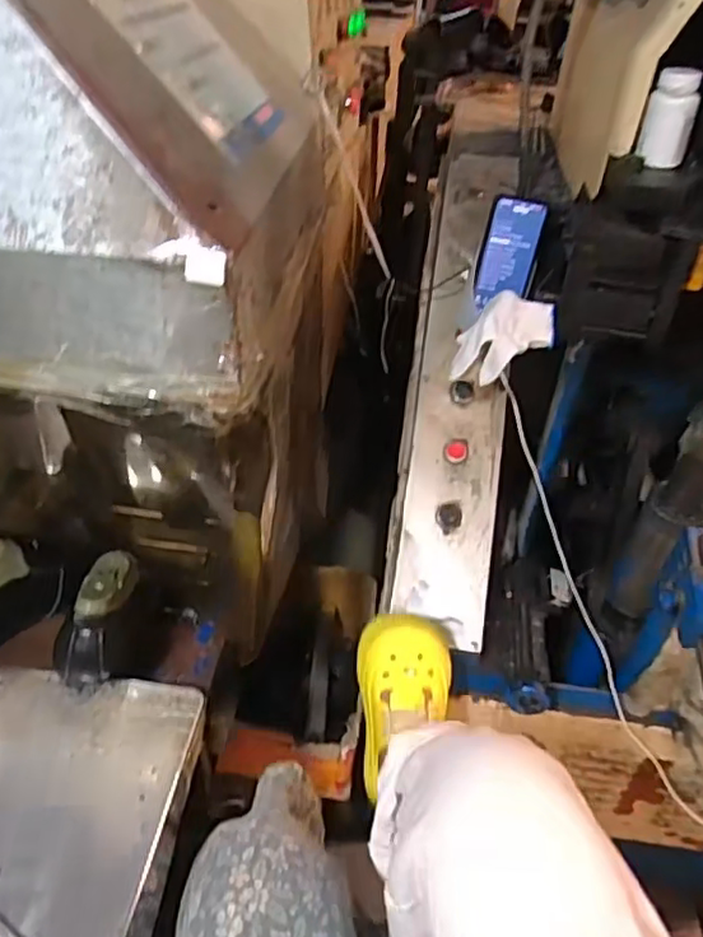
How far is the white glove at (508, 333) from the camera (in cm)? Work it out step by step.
Edge pixels: (449, 375), (554, 309)
Actual size across the line of sight ≈ 14.5 cm
Size in the image = sqrt((554 - 449)^2 + (375 - 309)^2) = 124 px
Focal length ≈ 720 px
Depth = focal length * actual size / size in the image = 720 * 14.5 / 124 = 84.2 cm
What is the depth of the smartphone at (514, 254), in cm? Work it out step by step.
Edge pixels: (508, 196), (478, 312)
Actual size across the line of sight ≈ 15.7 cm
Size in the image = sqrt((508 - 478)^2 + (312 - 196)^2) = 120 px
Depth = focal length * actual size / size in the image = 720 * 15.7 / 120 = 94.2 cm
